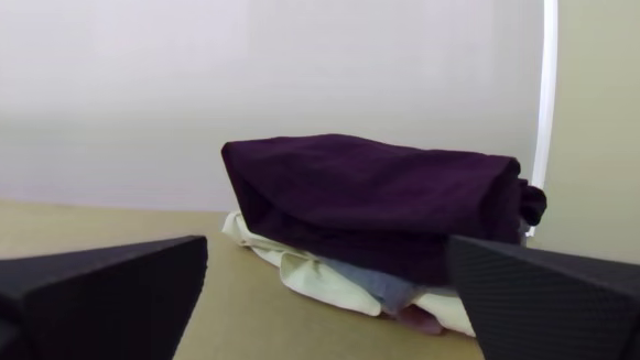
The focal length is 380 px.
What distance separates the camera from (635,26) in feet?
1.386

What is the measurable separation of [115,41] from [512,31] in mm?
732

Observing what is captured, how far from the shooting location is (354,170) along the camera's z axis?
33.8cm

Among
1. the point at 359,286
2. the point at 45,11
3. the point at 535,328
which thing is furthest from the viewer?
the point at 45,11

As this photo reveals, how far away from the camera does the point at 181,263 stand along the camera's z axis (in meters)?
0.088

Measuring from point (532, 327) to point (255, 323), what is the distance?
11.06 inches

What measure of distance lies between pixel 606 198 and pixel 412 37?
0.460m

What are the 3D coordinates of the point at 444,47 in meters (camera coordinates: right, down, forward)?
(0.220, -0.231, 0.614)

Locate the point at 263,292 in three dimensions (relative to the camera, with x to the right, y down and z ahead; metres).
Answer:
(-0.055, 0.111, 0.358)

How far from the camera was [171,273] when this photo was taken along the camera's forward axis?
0.271 feet

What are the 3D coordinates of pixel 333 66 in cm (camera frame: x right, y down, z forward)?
(2.1, -18.8, 60.8)

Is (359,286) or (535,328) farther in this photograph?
(359,286)

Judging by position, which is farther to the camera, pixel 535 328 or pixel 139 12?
pixel 139 12

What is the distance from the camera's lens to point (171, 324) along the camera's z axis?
0.082 metres

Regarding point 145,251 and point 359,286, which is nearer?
point 145,251

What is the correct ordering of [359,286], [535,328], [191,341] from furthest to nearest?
1. [359,286]
2. [191,341]
3. [535,328]

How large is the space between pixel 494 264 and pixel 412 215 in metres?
0.176

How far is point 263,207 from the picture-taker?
38.3 centimetres

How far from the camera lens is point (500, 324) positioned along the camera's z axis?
0.247ft

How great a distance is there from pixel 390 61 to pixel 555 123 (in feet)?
1.209

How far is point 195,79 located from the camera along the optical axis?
0.593 m

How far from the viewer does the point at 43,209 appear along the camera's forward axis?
503mm

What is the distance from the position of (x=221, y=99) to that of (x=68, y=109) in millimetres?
304
